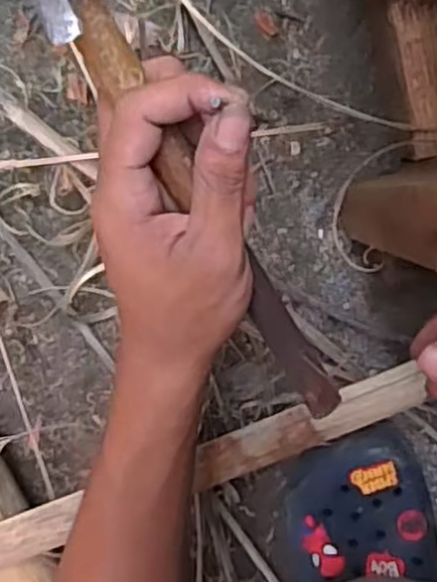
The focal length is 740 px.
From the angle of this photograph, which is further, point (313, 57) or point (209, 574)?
point (209, 574)

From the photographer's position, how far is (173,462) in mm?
345

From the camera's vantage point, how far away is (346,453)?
51.0 centimetres

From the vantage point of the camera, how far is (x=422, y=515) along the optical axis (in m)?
0.51

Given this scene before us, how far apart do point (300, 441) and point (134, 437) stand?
18.7cm

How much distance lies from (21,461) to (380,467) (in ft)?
0.86

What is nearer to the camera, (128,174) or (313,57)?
(128,174)

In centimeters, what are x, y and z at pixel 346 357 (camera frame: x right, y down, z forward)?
(9.2, 4.7, 52.9)

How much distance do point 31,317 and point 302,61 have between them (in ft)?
0.87

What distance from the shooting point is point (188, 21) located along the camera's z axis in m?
0.48

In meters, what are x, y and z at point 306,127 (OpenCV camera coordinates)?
(0.063, -0.115, 0.515)

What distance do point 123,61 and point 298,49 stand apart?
25.4 cm

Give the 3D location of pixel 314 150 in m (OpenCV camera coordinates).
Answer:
(0.069, -0.100, 0.520)

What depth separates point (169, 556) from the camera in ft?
1.19

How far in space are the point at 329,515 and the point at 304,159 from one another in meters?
0.25

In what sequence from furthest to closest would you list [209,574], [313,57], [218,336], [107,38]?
[209,574]
[313,57]
[218,336]
[107,38]

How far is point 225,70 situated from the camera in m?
0.49

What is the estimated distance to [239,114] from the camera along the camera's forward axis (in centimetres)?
27.7

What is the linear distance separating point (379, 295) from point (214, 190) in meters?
0.27

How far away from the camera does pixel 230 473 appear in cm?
48.6

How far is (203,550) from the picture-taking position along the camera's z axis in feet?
1.80

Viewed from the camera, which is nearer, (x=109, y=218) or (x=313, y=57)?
(x=109, y=218)

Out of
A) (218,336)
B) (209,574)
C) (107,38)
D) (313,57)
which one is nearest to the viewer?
(107,38)
